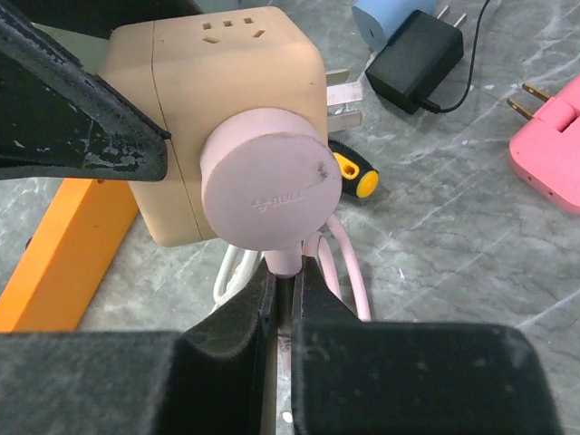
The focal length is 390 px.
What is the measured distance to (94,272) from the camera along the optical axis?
315 mm

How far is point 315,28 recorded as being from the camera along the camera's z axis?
29.2cm

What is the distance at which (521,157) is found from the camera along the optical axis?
19.6 cm

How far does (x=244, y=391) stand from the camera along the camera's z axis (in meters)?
0.053

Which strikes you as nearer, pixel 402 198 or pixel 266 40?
pixel 266 40

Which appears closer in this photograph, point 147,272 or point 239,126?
point 239,126

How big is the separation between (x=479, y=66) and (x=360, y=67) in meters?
0.077

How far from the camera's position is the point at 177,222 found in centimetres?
11.7

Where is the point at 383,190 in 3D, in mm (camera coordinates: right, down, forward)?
(58, -16, 241)

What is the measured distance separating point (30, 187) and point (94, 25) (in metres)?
0.329

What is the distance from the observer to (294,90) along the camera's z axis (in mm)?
100

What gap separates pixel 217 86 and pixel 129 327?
26.0cm

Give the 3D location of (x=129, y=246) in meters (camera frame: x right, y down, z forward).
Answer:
(-0.129, 0.023, 0.323)

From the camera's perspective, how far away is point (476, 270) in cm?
20.8

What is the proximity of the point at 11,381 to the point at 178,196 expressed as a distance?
3.25 inches

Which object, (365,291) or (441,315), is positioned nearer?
(441,315)

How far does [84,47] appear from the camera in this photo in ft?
0.460
